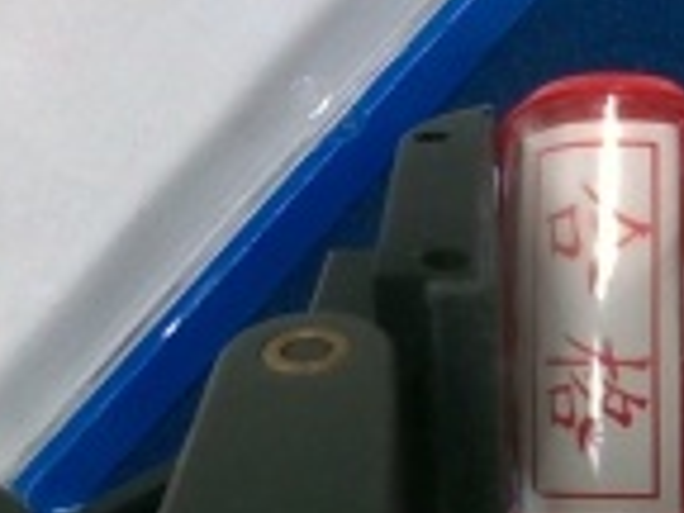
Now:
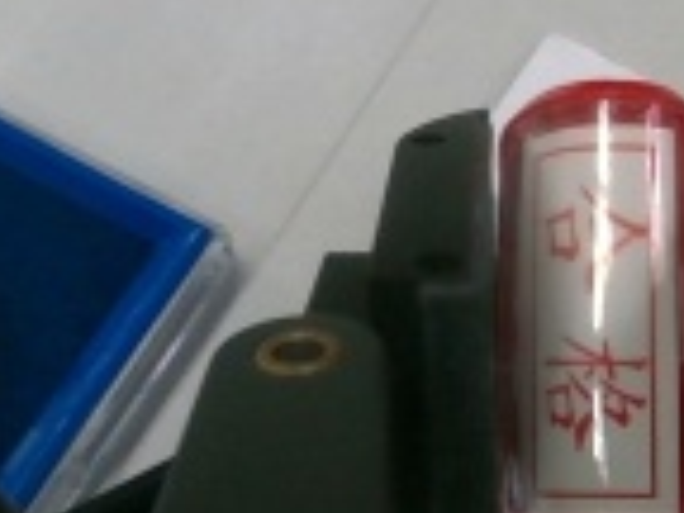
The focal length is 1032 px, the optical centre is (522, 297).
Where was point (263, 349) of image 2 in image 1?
on the gripper
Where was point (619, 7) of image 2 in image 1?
out of view
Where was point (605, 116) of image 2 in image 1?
moved
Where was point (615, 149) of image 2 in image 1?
moved
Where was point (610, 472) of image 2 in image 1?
moved
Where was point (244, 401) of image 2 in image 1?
on the gripper
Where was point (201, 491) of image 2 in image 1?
on the gripper
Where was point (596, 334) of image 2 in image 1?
moved
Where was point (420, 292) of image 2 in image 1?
on the gripper
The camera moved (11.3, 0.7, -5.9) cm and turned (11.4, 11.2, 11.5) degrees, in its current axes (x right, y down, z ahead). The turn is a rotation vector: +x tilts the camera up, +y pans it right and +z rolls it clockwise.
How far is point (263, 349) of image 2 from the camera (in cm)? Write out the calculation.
Same point in image 1: it moves with the camera, so can't triangulate
Estimated depth: about 8.0 cm
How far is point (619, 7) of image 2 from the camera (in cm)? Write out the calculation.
Same point in image 1: out of view, so can't triangulate
Estimated depth: about 24.4 cm
